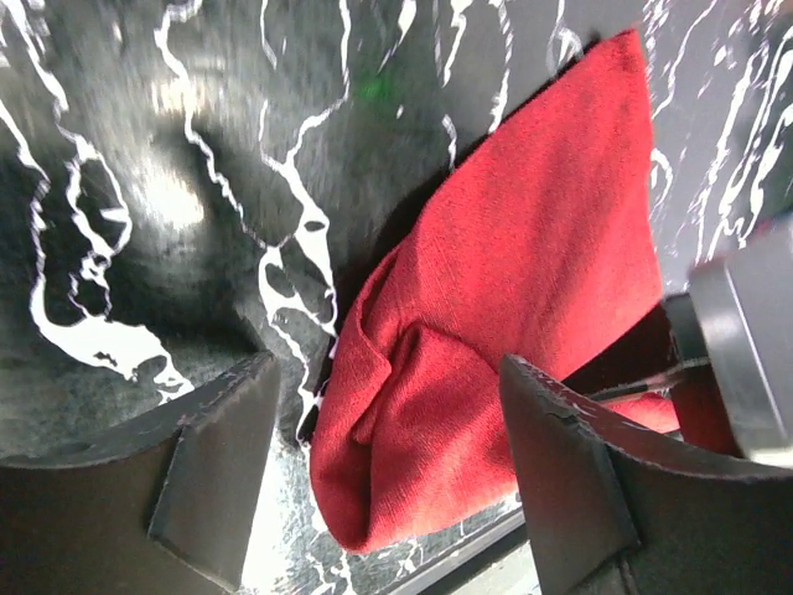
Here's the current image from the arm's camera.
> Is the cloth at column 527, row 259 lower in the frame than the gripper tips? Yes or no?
No.
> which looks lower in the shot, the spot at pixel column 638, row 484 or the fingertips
In the shot, the spot at pixel column 638, row 484 appears lower than the fingertips.
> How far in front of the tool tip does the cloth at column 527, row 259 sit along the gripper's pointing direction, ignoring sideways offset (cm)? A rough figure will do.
6 cm from the fingertips.
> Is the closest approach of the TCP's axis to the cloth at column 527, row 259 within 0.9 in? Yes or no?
no
